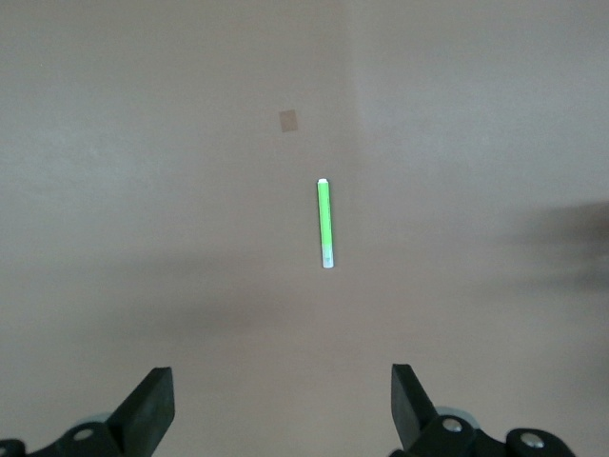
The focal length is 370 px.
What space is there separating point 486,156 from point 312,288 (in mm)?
324

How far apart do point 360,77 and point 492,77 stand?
0.621ft

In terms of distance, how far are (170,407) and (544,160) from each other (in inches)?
23.11

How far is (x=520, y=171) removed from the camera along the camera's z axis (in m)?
0.539

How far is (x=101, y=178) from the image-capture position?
0.555 meters

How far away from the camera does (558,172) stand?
1.765 ft

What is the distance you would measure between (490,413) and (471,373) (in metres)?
0.076

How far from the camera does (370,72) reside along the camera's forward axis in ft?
1.729

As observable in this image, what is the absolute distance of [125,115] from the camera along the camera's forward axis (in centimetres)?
54.3

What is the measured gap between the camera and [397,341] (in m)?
0.576

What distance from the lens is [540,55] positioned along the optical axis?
0.518 metres

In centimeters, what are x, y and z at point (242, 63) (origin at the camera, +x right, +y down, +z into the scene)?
(-9.4, -24.4, 53.0)

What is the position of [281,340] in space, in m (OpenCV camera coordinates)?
(-0.041, 0.170, 0.580)

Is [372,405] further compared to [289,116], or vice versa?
[372,405]

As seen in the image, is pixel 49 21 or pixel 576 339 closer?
pixel 49 21

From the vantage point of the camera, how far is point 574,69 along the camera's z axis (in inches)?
20.44

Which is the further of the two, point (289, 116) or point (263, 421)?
point (263, 421)

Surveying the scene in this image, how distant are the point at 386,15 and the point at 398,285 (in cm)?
39.0

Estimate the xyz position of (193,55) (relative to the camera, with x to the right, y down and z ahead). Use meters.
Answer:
(-0.165, -0.256, 0.530)

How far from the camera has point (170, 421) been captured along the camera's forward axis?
14.9cm

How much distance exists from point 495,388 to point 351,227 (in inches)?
13.66
